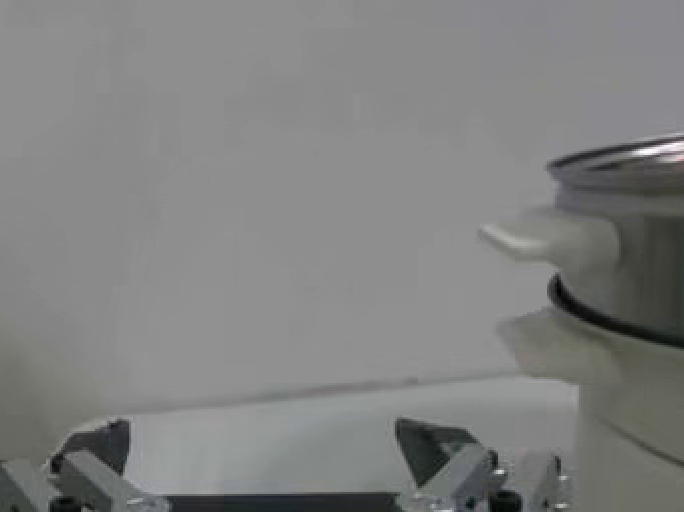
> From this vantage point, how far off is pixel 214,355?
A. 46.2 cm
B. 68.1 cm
B
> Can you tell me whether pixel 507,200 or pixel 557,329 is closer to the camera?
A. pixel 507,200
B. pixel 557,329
B
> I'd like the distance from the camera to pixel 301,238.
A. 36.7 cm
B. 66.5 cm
B
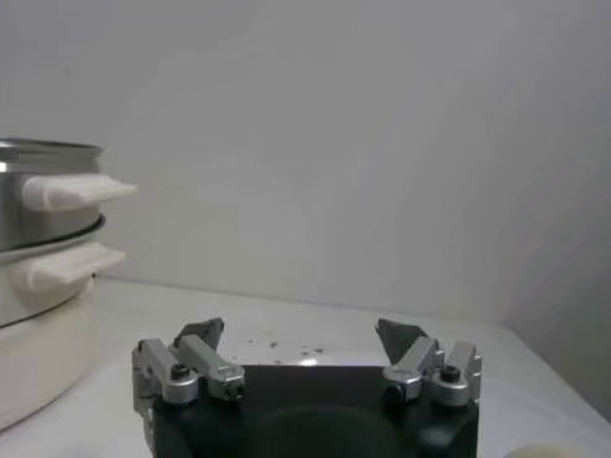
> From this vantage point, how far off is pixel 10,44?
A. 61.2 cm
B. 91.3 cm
A
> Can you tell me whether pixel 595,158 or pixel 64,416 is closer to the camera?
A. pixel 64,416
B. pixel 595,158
A
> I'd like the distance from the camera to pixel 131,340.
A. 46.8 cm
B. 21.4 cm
A
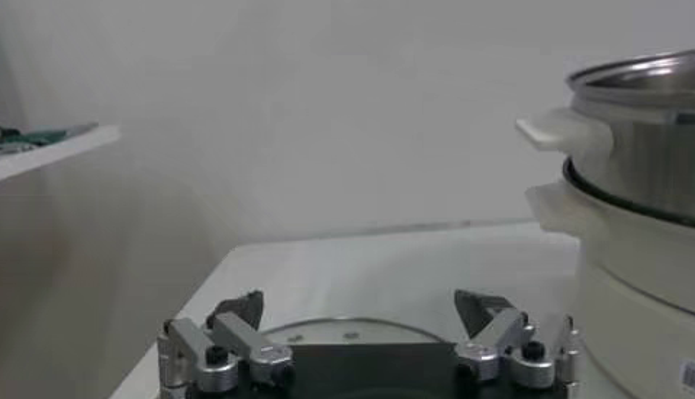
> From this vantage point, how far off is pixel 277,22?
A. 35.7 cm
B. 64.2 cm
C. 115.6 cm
B
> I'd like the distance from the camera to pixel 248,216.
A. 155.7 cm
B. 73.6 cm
B
